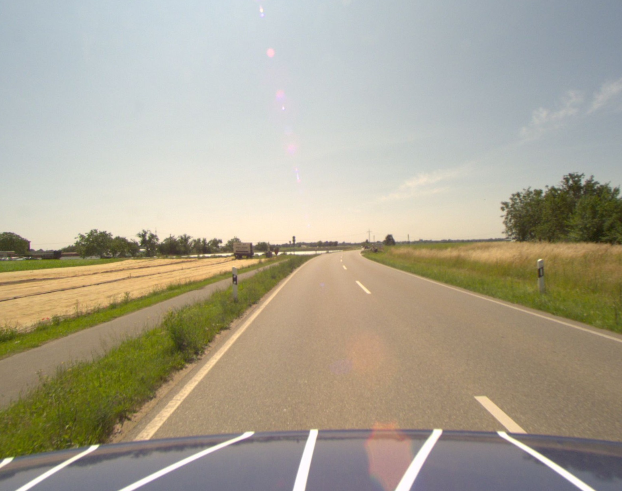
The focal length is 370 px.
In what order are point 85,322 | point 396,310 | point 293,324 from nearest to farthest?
point 293,324, point 396,310, point 85,322

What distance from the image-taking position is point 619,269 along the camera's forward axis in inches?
504

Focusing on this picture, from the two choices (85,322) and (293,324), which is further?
(85,322)

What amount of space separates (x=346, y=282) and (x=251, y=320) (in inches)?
324

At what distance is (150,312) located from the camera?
42.9 ft

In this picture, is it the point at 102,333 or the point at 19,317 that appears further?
the point at 19,317

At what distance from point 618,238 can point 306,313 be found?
31.1 meters

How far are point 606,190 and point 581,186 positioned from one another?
2356mm

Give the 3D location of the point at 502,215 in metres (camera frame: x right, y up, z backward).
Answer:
(27.05, 4.21, -51.38)

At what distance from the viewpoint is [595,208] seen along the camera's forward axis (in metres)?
31.5

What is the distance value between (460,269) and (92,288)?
24.1 m

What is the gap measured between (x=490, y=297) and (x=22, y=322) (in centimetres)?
1598

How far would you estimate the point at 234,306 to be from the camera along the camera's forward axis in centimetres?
912

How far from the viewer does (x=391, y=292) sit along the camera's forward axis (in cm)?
1258

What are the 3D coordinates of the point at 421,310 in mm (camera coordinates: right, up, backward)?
(2701, -1598, -8901)

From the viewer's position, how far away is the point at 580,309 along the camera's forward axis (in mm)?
8477

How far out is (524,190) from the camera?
50779mm

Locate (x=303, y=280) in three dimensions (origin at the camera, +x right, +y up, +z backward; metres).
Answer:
(-0.35, -1.66, -17.19)

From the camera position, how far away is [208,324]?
298 inches

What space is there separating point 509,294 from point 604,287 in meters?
3.32

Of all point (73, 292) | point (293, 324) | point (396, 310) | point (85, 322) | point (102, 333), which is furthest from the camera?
point (73, 292)

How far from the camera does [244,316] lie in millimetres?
8639

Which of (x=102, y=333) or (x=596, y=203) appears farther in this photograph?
(x=596, y=203)
